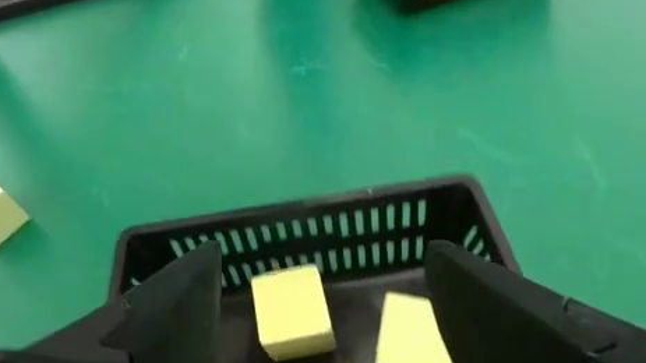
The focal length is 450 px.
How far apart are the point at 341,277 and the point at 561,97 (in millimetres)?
178

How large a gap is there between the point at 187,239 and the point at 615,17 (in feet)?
1.045

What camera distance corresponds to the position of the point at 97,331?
0.061 meters

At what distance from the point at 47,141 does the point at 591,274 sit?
0.340 m

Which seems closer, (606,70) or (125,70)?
(606,70)

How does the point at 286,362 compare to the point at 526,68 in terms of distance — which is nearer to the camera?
the point at 286,362

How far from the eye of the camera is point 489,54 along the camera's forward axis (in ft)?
1.031

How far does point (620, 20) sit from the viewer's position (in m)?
0.323

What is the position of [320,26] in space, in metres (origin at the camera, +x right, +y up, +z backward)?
(-0.003, 0.120, -0.355)

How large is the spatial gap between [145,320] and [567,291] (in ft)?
0.663

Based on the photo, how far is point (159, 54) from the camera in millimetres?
357

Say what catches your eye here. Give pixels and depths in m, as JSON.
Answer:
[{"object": "trays", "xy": [306, 242], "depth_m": 0.202}]

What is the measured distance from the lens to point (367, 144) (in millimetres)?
277

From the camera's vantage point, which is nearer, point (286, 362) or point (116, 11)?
point (286, 362)

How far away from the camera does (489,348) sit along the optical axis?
0.270 feet

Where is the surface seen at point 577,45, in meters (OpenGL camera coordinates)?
(0.165, 0.089, -0.312)

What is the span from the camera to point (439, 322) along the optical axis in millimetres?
100

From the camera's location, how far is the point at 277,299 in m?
0.188
